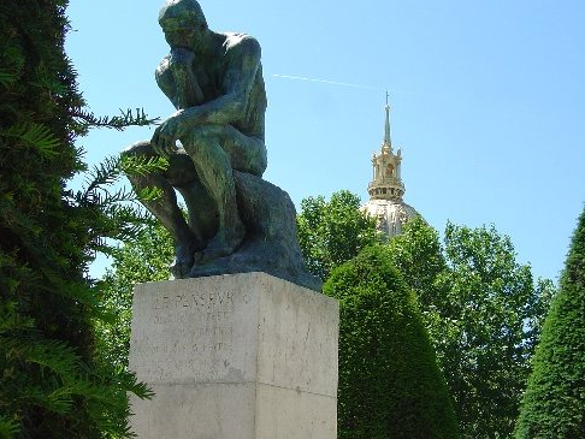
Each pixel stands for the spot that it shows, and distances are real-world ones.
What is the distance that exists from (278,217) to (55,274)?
4.59 m

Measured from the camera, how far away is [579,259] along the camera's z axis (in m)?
14.3

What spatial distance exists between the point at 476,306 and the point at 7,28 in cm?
3828

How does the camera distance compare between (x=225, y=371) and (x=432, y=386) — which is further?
(x=432, y=386)

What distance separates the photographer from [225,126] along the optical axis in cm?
713

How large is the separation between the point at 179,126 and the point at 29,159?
14.1 feet

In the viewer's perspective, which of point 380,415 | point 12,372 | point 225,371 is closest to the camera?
point 12,372

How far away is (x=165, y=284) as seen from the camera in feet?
22.6

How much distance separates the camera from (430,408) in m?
13.9

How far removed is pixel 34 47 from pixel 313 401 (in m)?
4.59

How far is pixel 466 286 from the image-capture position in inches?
1567

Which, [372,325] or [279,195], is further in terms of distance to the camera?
[372,325]

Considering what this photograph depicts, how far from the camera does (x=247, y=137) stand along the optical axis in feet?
24.2

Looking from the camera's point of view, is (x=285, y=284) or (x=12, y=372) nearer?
(x=12, y=372)

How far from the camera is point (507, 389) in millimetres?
37583

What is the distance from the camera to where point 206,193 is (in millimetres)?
7347

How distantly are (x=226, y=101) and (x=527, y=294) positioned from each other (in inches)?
1386

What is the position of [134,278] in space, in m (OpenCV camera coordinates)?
(-5.58, 2.08, 32.92)

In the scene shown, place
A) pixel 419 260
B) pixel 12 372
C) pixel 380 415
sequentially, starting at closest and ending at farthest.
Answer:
pixel 12 372
pixel 380 415
pixel 419 260

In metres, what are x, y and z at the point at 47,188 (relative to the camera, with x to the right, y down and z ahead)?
(-0.71, -0.09, 2.71)

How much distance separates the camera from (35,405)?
102 inches

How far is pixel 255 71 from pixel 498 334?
33419mm

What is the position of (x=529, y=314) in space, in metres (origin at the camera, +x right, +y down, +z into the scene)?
(9.97, 4.01, 39.87)
